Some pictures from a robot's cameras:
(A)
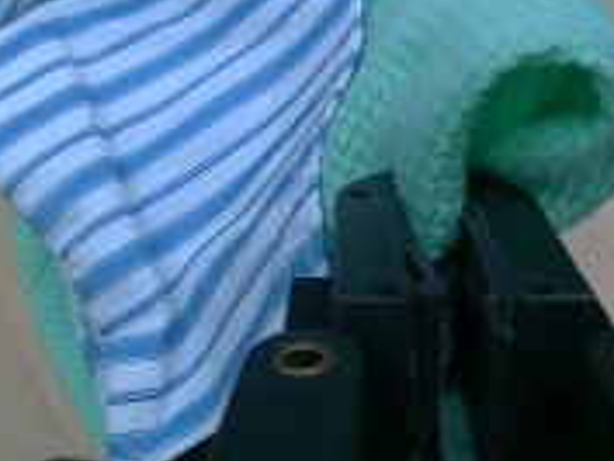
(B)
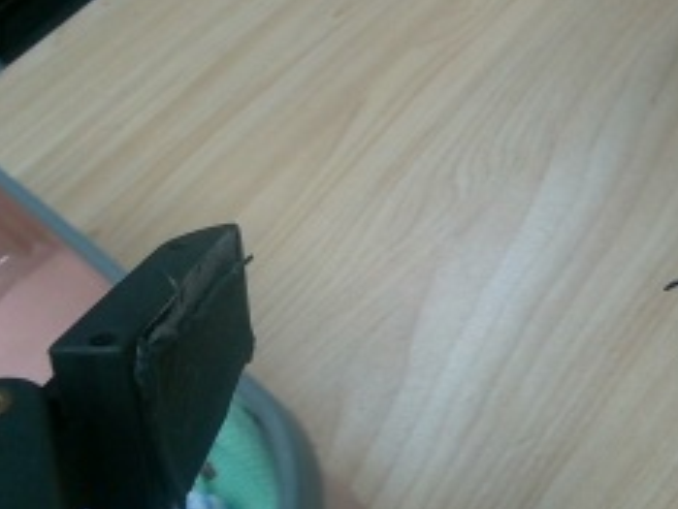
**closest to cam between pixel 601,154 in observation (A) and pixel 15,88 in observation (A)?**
Pixel 601,154 in observation (A)

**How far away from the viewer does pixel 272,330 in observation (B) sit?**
About 0.264 meters

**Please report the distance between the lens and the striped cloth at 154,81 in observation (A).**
About 0.138 meters

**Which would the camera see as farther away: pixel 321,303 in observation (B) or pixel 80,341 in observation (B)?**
Pixel 321,303 in observation (B)

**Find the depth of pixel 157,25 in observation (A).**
About 0.142 meters

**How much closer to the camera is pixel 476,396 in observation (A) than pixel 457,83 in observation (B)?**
0.216 meters

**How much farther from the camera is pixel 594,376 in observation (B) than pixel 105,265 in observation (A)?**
0.088 meters

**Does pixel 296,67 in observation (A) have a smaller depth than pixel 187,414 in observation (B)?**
No

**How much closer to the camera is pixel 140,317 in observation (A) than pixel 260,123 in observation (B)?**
0.217 meters

